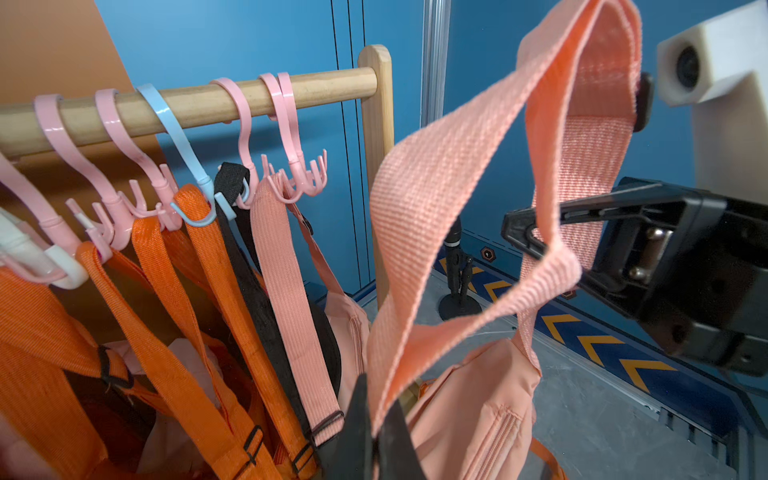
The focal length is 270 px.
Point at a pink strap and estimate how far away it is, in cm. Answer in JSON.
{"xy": [270, 227], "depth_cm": 26.4}
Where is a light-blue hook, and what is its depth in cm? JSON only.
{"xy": [148, 91], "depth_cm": 19.4}
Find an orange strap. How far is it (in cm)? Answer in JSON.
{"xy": [206, 235], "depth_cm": 26.4}
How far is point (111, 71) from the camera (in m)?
0.32
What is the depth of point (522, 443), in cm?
25.8
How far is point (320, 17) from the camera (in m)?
0.46
